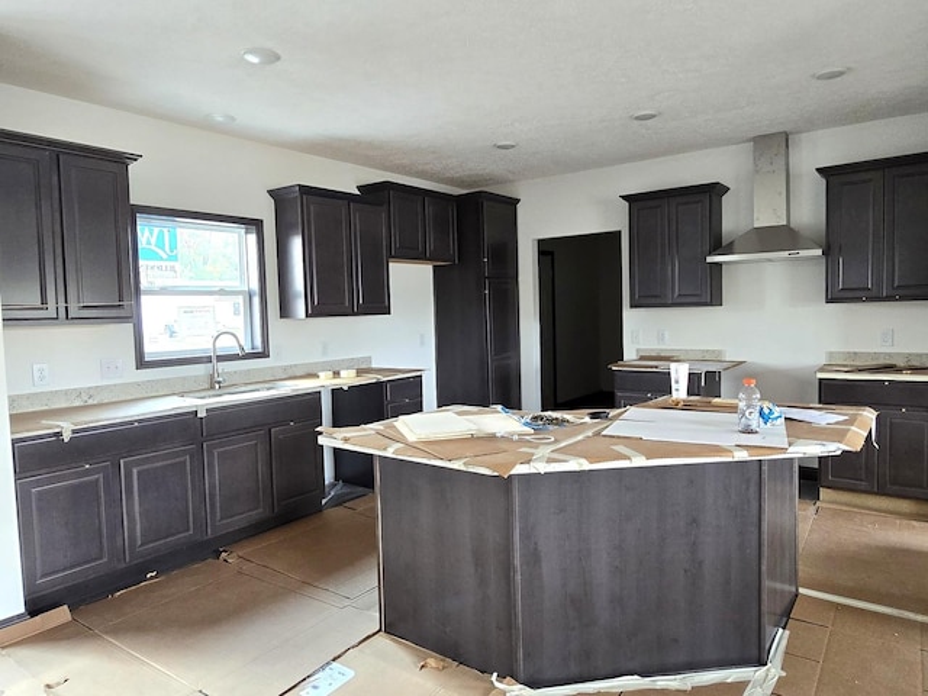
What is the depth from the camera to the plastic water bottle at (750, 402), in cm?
229.6
